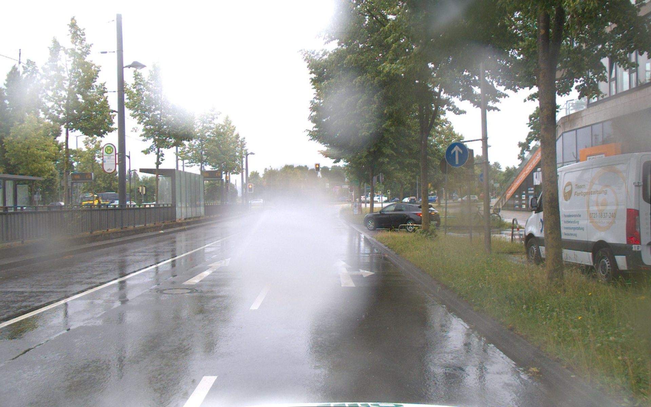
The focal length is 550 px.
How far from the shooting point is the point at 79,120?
729 inches

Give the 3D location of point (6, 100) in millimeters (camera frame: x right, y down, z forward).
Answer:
(-33999, -9982, 57337)

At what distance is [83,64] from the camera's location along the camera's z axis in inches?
712

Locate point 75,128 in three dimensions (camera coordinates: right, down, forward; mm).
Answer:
(-8813, -2355, 18917)

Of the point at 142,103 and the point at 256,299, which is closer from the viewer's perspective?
the point at 256,299

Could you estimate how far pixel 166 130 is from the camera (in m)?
27.2

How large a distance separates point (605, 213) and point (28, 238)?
1375cm

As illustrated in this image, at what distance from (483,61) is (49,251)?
40.4ft

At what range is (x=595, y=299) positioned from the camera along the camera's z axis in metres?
7.20

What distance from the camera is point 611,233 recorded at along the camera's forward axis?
9.84m

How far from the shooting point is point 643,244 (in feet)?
29.9

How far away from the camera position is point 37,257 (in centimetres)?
1439

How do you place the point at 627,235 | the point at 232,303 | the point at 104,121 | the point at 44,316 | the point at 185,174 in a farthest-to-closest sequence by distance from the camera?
the point at 185,174 → the point at 104,121 → the point at 627,235 → the point at 232,303 → the point at 44,316

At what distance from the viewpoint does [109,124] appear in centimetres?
1923

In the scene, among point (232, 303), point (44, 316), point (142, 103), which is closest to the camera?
point (44, 316)

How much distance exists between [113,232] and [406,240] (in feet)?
36.0

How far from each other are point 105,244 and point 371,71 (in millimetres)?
10370

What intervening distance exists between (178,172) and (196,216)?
4918mm

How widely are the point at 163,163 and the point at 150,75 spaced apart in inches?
167

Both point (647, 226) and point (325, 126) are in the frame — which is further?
point (325, 126)

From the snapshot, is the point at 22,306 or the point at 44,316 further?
the point at 22,306

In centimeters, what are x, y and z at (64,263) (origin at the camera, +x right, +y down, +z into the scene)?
(-694, 156, 1427)

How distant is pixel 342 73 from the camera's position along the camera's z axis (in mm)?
17467
